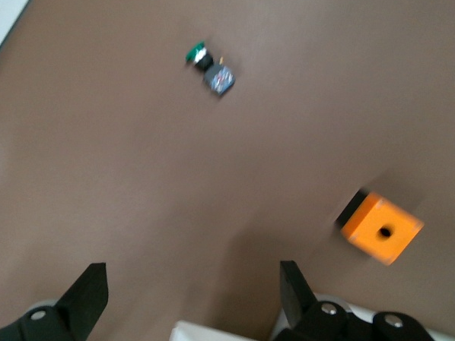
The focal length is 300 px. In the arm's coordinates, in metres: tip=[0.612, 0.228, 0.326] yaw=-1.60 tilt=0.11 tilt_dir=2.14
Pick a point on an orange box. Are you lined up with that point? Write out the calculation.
Orange box: pixel (374, 225)
Spot straight below the gripper: (222, 161)
Gap right in the image ≈ 0.226 m
Gap up in the image ≈ -0.084 m
Image right, in the arm's axes = (cos(yaw), sin(yaw)) = (cos(-1.60), sin(-1.60)) = (-0.029, -1.000)
Image up, in the arm's axes = (-sin(yaw), cos(yaw)) = (1.000, -0.029)
Move = gap right · image right + gap up · image up = 0.226 · (-0.029, -1.000) + (-0.084) · (1.000, -0.029) = (-0.091, -0.224) m
Target = tip + move = (0.612, 0.228) + (-0.091, -0.224) = (0.521, 0.004) m
Distance to move = √((-0.091)² + (-0.224)²) = 0.242 m
Lined up (within 0.02 m)? 0.242 ≥ 0.02, so no
